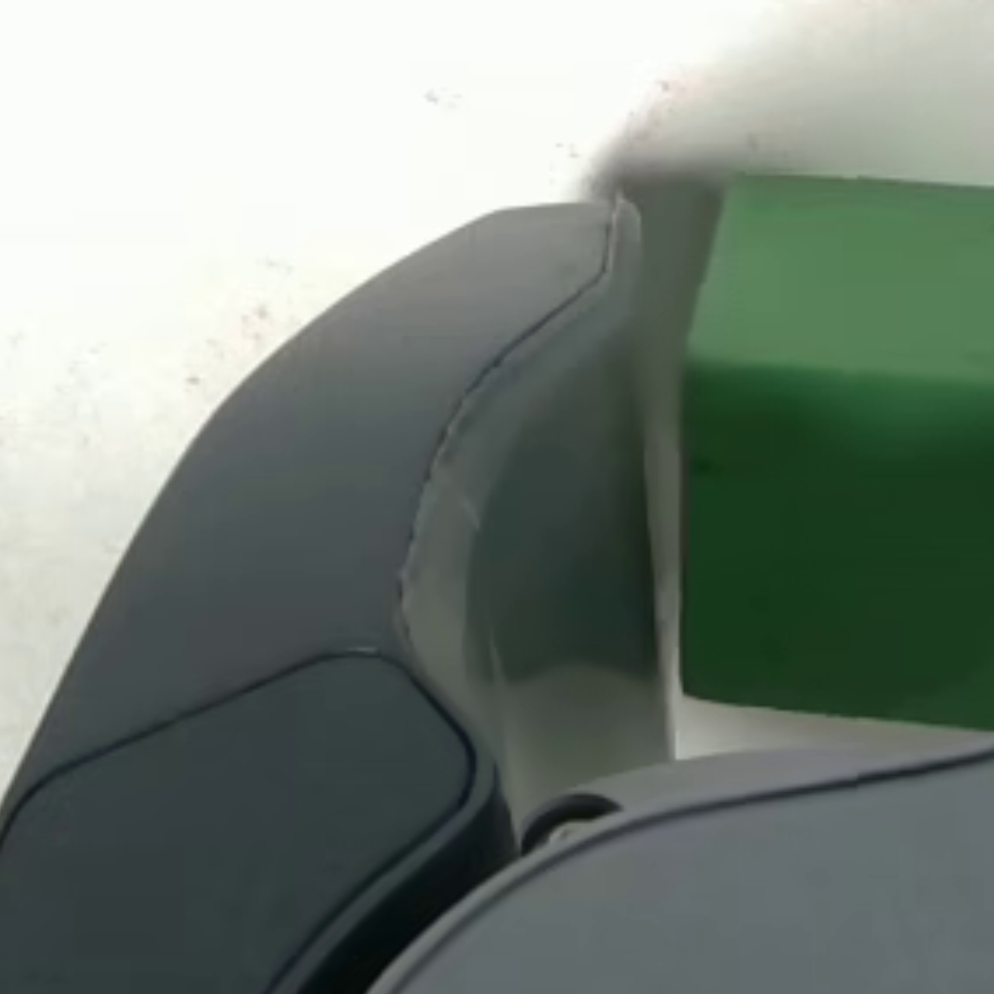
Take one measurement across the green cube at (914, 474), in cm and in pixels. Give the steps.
True size ≈ 5.4 cm
Edge pixels: (898, 724), (934, 186)
Apparent size = √((934 − 898)² + (724 − 186)²) = 539 px
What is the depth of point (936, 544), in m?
0.118
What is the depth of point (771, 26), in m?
0.139
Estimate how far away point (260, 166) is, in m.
0.158
